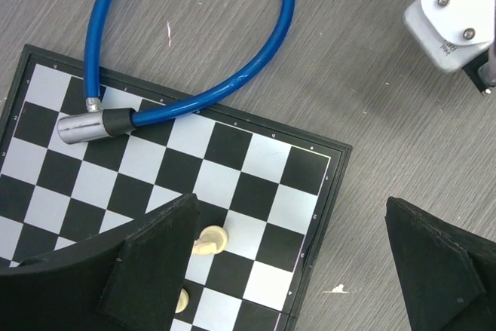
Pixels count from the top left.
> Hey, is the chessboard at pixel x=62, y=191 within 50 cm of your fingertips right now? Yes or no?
Yes.
